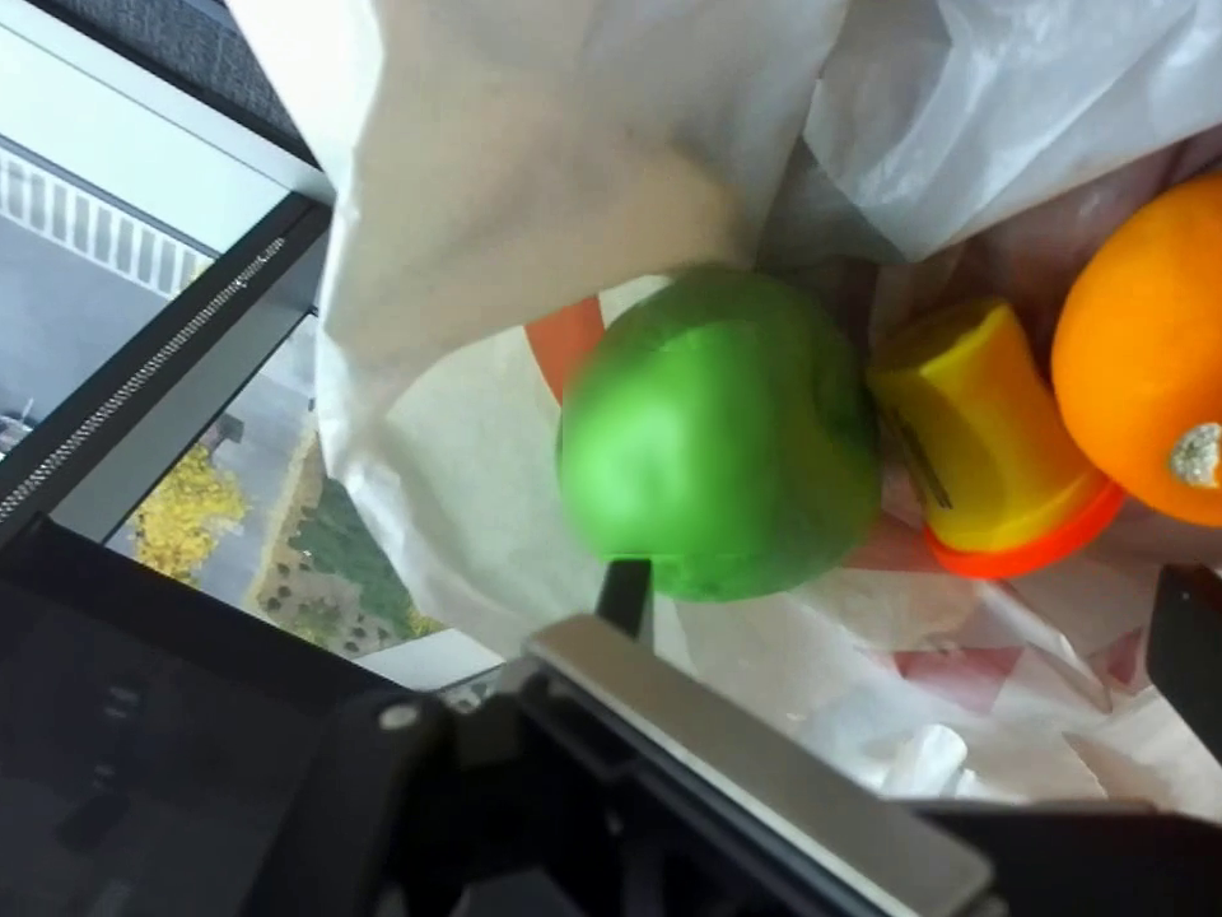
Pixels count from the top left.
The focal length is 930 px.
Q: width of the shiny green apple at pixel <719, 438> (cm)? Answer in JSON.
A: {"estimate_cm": 7.1}
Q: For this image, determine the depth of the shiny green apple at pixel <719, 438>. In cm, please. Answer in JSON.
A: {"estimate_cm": 17.5}
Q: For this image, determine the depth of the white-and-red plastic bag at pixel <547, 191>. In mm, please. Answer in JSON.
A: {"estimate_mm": 173}
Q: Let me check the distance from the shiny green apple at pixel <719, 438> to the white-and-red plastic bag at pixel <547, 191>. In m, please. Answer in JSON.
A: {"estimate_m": 0.056}
